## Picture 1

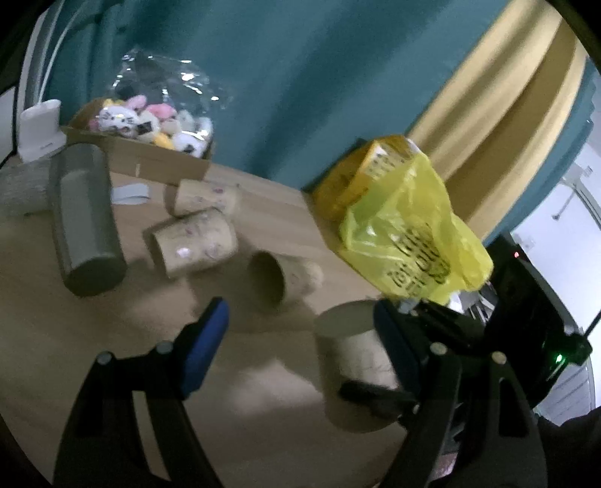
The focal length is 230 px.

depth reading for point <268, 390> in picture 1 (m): 0.21
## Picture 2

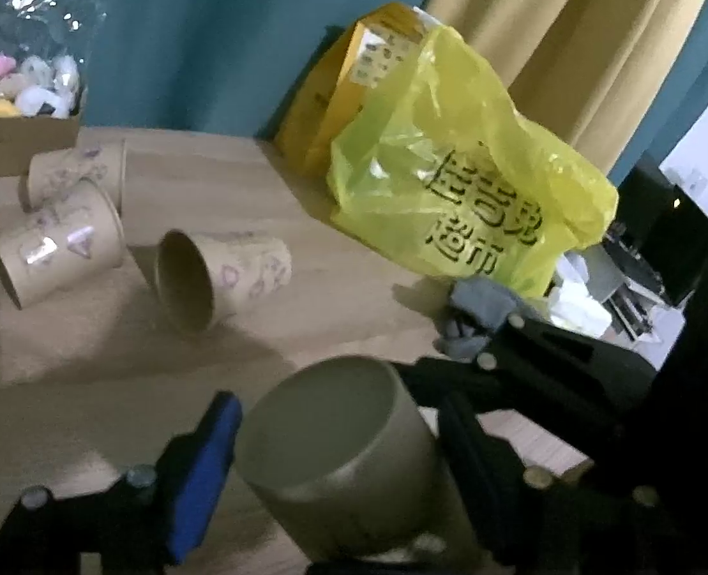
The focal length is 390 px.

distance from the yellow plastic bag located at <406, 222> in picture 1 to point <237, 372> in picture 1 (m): 0.39
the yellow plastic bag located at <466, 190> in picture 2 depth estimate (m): 0.44
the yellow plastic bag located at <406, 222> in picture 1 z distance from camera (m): 0.42
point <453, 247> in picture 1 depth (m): 0.37
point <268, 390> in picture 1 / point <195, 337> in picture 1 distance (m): 0.18
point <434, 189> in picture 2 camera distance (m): 0.43
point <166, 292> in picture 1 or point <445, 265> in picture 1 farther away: point <445, 265> in picture 1
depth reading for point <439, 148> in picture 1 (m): 0.53
